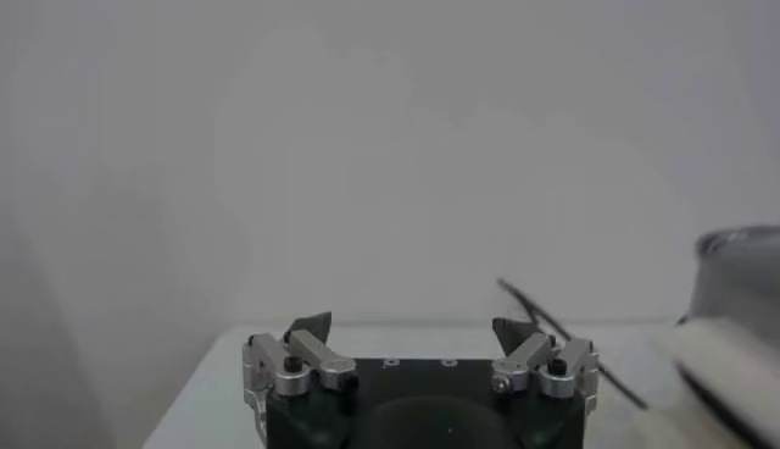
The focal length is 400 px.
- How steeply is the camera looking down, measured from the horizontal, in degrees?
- 17°
